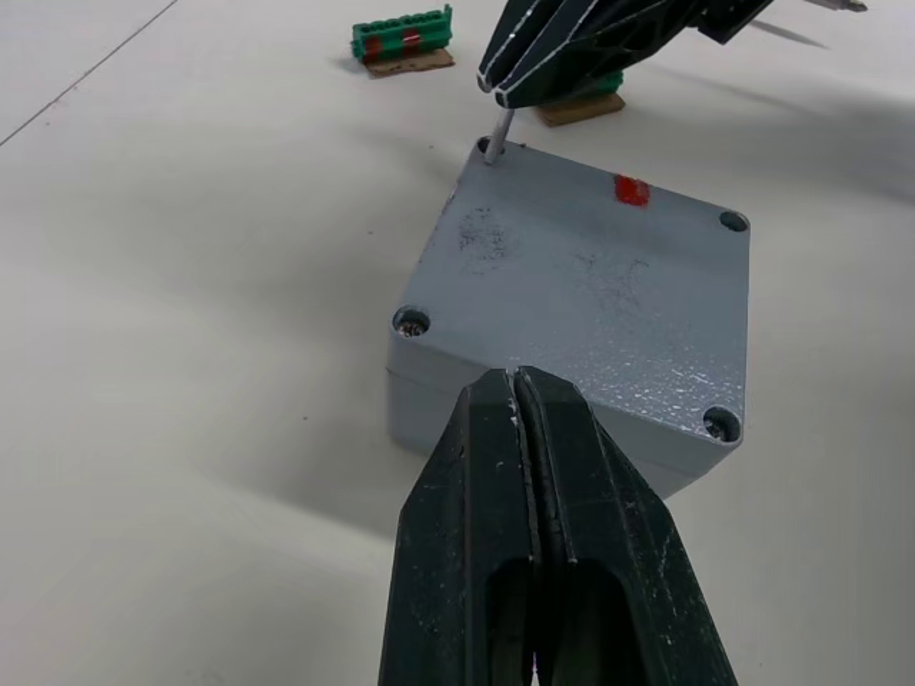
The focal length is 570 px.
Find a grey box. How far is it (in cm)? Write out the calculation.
Pixel: (595, 277)
Opposite edges: (408, 287), (745, 348)
Apparent span = sqrt((745 - 408)^2 + (348 - 287)^2) = 342 px
True span: about 7.1 cm
Depth = focal length * true span / apparent span = 570 * 7.1 / 342 = 11.8 cm
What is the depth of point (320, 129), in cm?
21.4
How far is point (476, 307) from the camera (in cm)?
11.4
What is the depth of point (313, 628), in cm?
11.6
